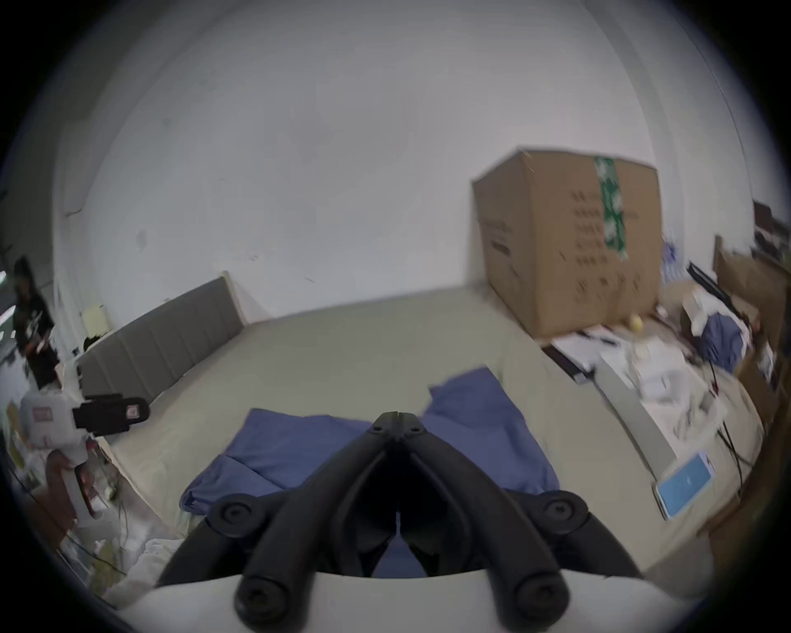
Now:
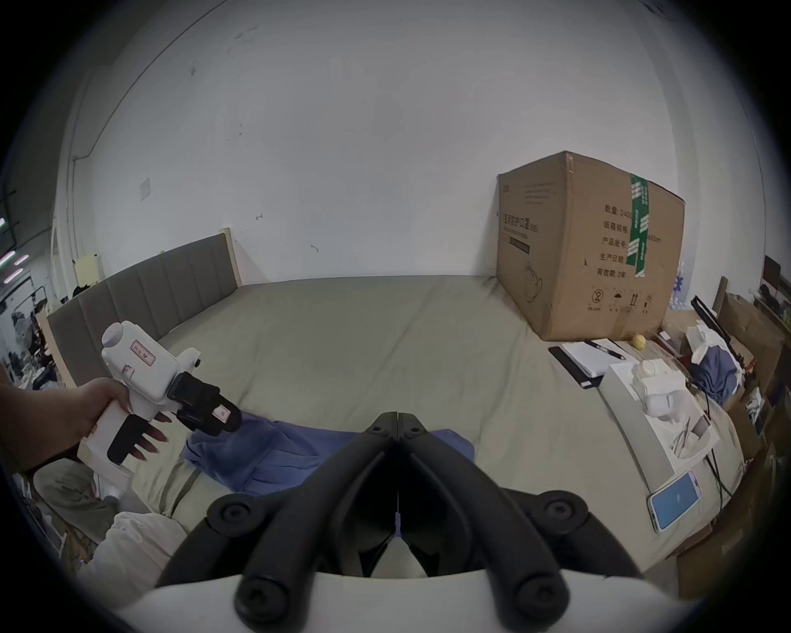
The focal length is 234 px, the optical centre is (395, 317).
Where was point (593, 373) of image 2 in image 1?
[586, 367]
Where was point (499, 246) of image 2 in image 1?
[485, 251]
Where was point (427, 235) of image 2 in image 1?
[414, 253]
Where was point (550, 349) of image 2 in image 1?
[542, 347]
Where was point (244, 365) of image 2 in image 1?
[255, 399]
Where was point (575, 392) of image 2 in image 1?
[570, 387]
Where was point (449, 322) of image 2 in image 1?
[441, 336]
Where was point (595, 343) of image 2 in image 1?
[587, 333]
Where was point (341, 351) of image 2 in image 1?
[342, 377]
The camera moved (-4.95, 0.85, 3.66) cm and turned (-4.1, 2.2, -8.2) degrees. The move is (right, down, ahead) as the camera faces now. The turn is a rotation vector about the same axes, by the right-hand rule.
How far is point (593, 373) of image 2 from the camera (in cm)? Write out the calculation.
Match in image 1: (586, 367)
Lens distortion: too large to triangulate
Depth by eye ≈ 38.7 cm
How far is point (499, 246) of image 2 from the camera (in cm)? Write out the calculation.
Match in image 1: (485, 251)
Lens distortion: too large to triangulate
Depth by eye ≈ 99.7 cm
